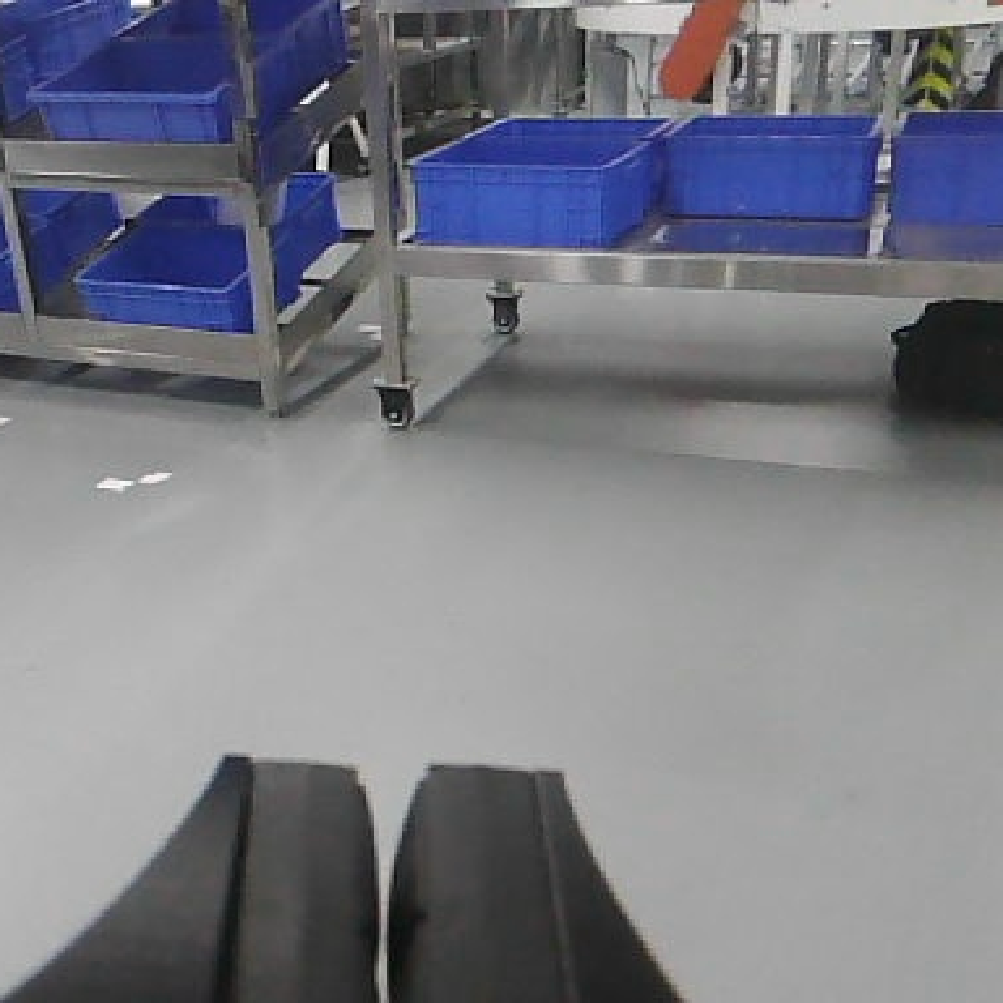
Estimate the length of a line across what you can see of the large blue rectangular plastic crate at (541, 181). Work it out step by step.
True span: about 48.6 cm
Edge pixels: (413, 178), (653, 185)
Span in pixels = sqrt((653 - 413)^2 + (185 - 178)^2) = 240 px
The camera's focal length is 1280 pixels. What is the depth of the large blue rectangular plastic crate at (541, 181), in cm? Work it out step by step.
Distance from the camera = focal length * true span / span in pixels = 1280 * 48.6 / 240 = 259.2 cm
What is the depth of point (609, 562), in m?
2.081
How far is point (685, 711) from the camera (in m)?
1.698
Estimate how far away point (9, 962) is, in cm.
137.0
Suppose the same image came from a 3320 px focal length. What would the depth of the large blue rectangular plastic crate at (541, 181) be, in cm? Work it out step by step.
Distance from the camera = focal length * true span / span in pixels = 3320 * 48.6 / 240 = 672.3 cm
